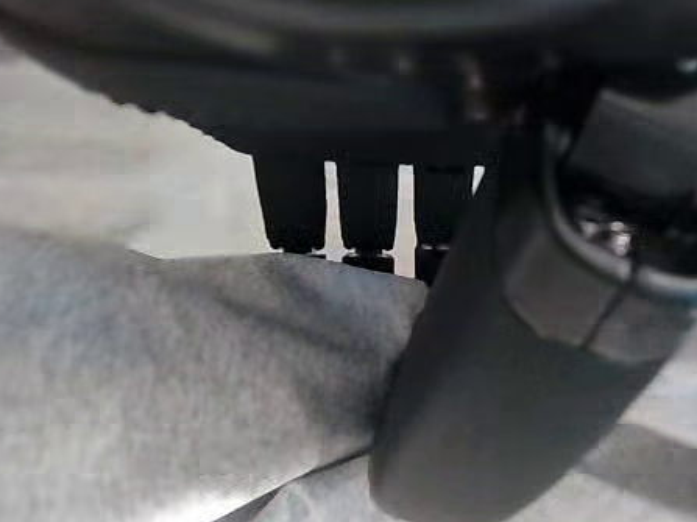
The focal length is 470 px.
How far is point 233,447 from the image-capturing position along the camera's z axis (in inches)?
3.29

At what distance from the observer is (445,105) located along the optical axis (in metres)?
0.06

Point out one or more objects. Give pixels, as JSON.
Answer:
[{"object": "grey cloth", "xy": [86, 395]}]

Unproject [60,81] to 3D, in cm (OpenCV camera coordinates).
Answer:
(-9.7, -6.0, 18.7)

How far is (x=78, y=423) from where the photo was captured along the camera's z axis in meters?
0.08

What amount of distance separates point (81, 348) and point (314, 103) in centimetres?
5.8

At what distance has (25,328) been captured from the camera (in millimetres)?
89

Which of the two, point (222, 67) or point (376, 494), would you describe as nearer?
point (222, 67)

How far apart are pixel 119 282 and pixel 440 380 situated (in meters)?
0.06

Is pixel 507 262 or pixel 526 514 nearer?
pixel 507 262

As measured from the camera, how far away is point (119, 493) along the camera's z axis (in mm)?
78

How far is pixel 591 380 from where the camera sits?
5.6 cm

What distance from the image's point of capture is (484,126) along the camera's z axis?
0.07 meters

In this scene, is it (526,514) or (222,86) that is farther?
(526,514)

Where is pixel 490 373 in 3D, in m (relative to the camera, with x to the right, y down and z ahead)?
(0.019, 0.015, 0.061)

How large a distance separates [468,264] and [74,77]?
0.06 m

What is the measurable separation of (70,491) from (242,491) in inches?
0.98

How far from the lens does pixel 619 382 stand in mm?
56
